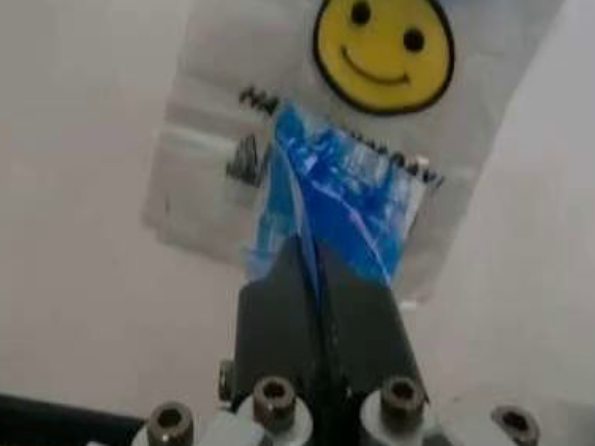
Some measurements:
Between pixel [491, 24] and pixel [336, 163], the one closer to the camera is pixel [336, 163].
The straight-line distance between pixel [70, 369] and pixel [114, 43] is 254 mm.
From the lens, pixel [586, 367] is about 688 mm away.
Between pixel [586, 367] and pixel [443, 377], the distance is 206 mm.
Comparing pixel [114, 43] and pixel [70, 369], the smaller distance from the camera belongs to pixel [114, 43].
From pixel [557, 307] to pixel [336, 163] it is 572 mm.
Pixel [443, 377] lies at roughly 632 mm from the camera.
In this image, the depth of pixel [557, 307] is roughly 631 mm.
